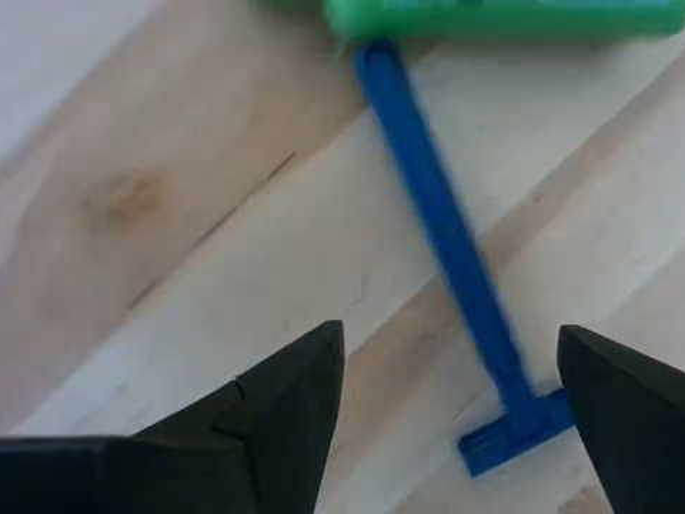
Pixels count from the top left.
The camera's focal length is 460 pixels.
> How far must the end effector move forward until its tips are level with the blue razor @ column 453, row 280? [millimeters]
about 16mm
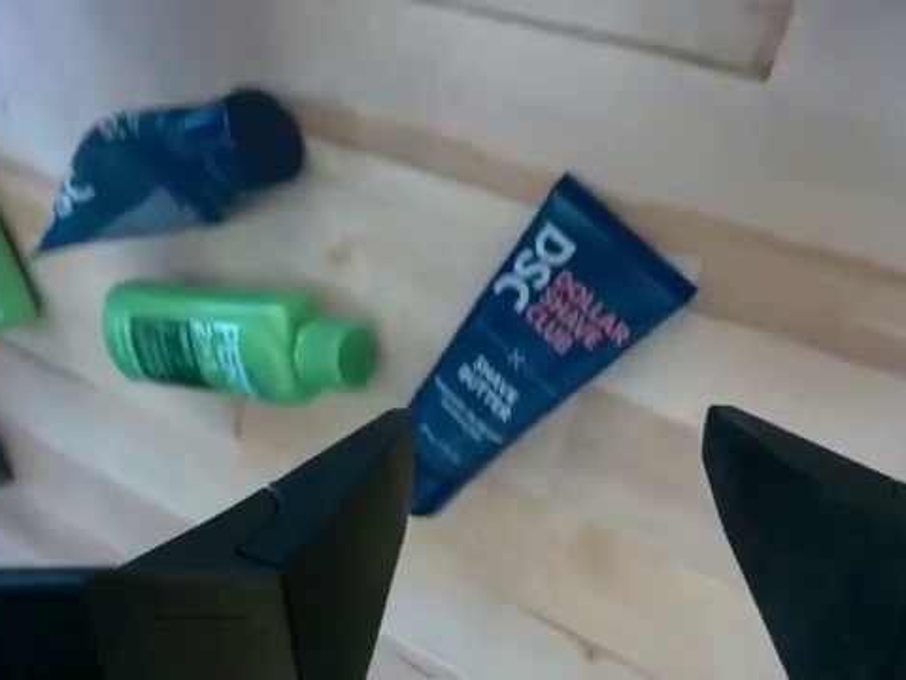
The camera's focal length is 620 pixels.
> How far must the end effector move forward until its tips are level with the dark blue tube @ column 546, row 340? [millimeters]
about 59mm
